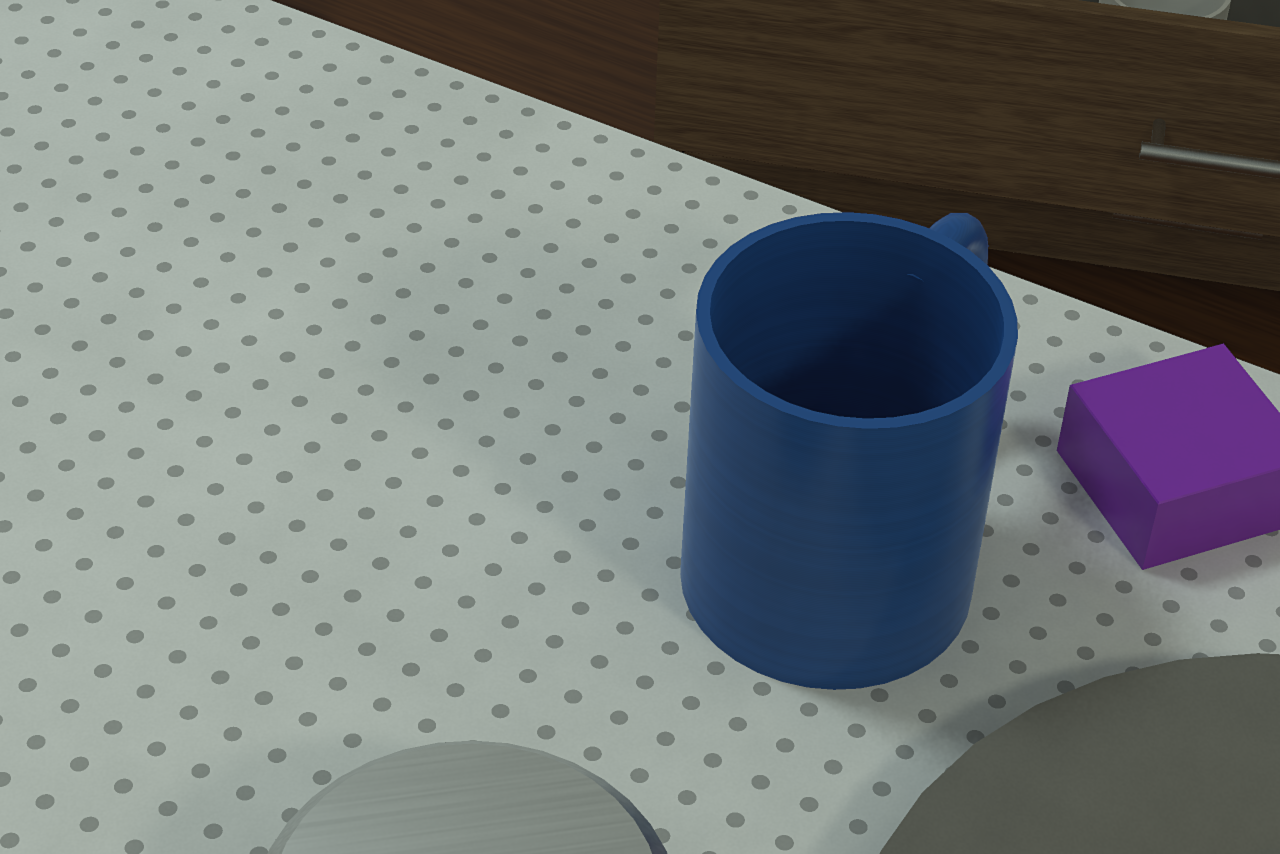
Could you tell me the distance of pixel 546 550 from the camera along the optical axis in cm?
62.6

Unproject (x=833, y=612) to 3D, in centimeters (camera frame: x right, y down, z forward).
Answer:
(4.3, 4.1, 57.9)

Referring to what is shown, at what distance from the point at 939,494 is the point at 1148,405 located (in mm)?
97

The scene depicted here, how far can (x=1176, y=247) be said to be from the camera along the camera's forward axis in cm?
187.4

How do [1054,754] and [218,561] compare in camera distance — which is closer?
[1054,754]

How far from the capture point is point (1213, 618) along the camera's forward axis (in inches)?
24.30

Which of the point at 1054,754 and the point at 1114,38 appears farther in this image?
the point at 1114,38

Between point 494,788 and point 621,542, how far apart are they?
0.111m

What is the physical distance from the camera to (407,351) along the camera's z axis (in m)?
0.675

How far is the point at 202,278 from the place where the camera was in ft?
2.273

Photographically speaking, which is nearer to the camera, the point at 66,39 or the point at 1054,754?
the point at 1054,754

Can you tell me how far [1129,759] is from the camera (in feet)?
1.873

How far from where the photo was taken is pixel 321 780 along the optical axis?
57.5 cm

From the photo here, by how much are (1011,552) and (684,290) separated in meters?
0.121

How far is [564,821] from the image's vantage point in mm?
526

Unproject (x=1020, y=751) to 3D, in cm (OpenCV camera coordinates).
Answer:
(8.3, 7.1, 56.8)

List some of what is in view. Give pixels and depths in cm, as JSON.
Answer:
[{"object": "block", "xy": [1176, 454], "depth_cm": 62.3}]

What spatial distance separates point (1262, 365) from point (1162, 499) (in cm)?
126.9
